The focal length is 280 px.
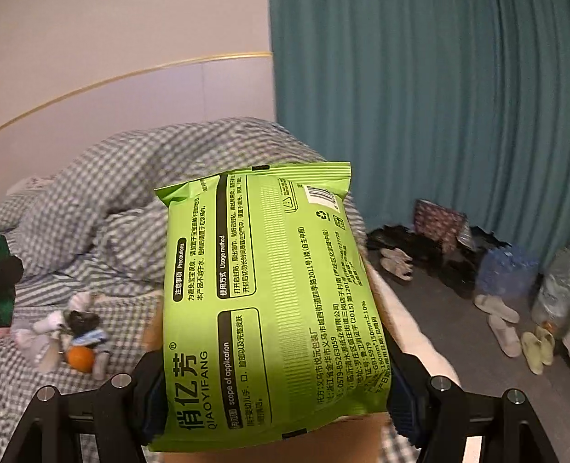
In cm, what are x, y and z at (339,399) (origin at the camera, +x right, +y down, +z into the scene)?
(1.8, 5.3, 7.8)

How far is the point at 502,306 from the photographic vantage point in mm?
1152

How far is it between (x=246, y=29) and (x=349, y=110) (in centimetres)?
68.3

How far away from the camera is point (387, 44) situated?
1.247 metres

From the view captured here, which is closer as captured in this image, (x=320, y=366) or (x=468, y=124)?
(x=320, y=366)

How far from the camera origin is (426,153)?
1.617 metres

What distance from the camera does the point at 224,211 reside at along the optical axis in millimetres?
114

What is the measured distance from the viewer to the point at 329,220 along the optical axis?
11.4cm

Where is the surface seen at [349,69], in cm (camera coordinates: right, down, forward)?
(33.8, -85.4, 129.4)

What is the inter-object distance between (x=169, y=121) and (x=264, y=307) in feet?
4.496

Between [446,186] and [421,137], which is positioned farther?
[446,186]

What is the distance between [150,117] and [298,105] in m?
0.735

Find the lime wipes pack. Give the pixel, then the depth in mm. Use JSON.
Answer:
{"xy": [264, 309], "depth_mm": 89}

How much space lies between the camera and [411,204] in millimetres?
1792

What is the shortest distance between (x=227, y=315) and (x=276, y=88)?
4.596ft

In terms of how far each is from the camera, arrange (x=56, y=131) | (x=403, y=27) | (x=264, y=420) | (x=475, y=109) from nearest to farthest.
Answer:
(x=264, y=420) → (x=56, y=131) → (x=403, y=27) → (x=475, y=109)

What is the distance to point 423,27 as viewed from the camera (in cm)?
119.9

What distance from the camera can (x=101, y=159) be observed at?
48.7 centimetres
